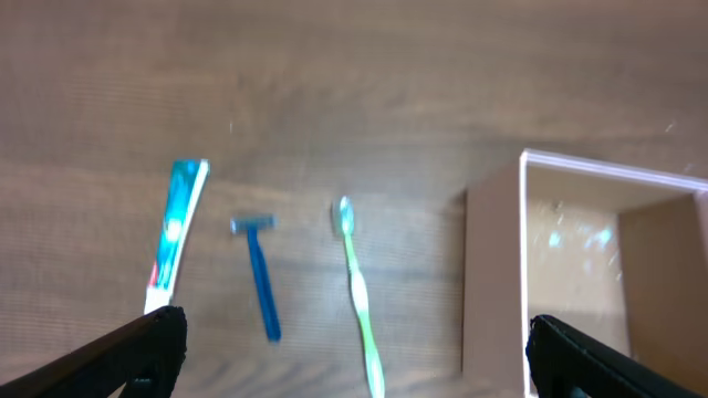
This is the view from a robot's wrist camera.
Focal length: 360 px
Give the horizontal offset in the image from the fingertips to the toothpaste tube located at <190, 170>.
6.2 in left
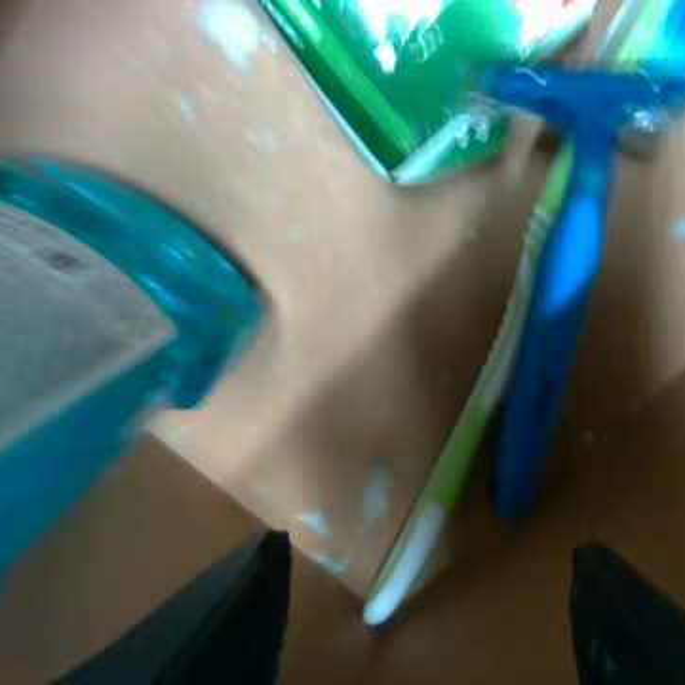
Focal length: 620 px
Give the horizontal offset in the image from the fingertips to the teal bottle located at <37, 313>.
2.3 in left
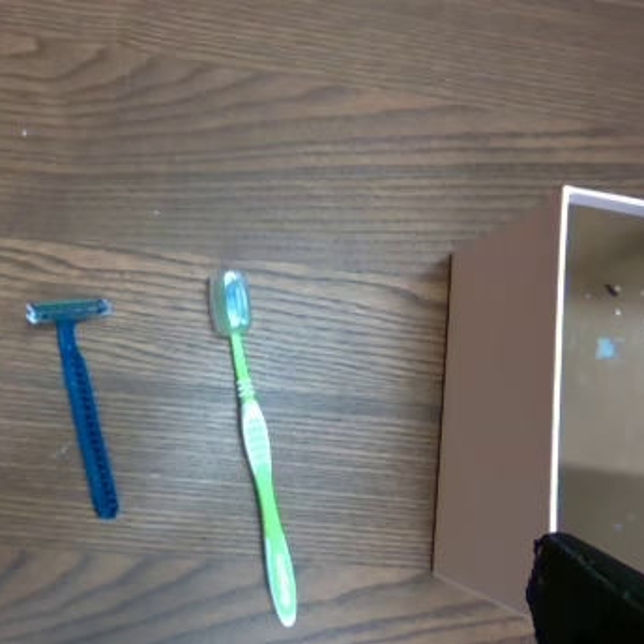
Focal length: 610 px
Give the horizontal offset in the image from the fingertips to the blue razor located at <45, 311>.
3.8 in left
